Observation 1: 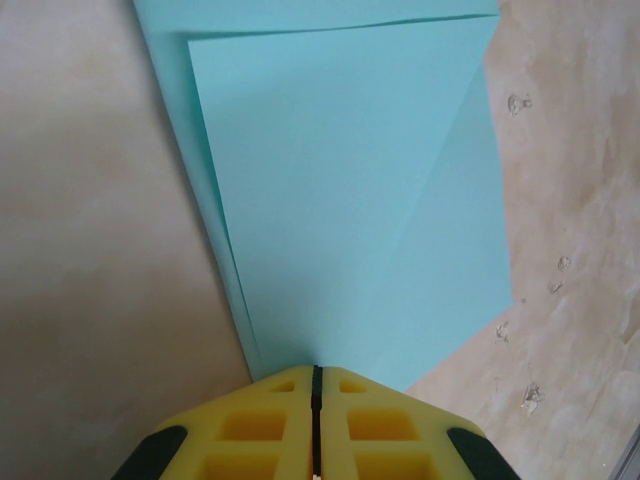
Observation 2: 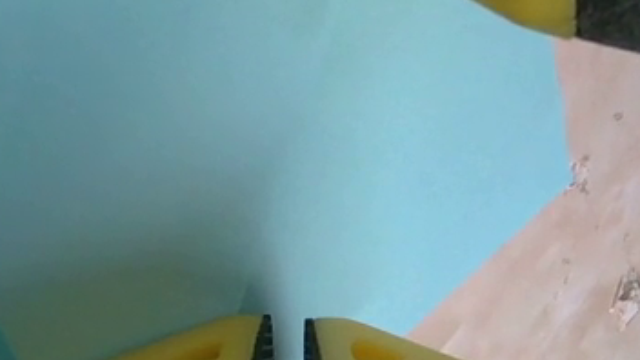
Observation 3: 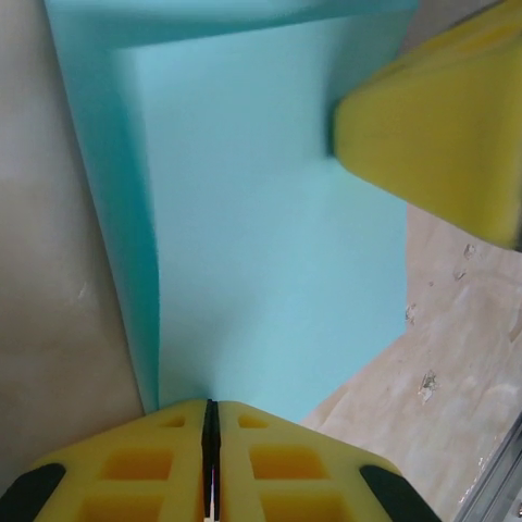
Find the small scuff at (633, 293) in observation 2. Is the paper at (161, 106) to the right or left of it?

Left.

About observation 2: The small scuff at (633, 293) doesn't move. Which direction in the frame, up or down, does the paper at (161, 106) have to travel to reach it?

Down.

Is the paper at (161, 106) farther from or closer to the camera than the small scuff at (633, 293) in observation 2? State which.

Closer.

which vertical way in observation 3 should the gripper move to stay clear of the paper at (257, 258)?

Down.

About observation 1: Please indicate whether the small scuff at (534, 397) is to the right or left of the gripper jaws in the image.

Right.

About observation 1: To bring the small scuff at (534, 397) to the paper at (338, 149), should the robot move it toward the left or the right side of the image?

Left.

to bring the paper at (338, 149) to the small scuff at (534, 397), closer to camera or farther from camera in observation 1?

Farther.

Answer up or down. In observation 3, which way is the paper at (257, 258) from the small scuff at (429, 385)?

Up.

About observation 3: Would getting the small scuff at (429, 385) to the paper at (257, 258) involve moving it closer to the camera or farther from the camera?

Closer.

